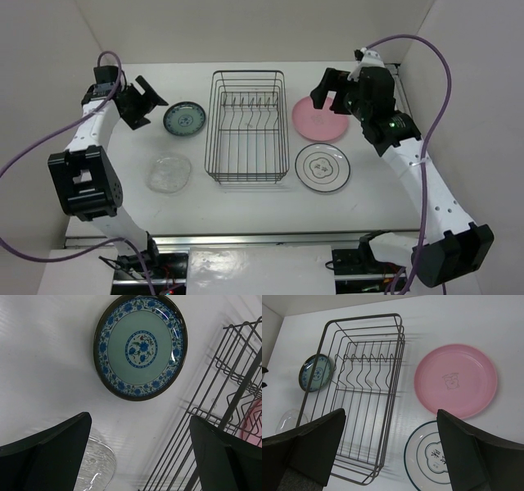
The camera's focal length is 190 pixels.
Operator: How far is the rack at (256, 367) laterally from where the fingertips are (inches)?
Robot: 6.0 inches to the right
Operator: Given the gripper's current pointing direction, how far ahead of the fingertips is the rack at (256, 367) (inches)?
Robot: 4.3 inches
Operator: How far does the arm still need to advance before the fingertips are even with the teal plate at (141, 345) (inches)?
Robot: 5.9 inches
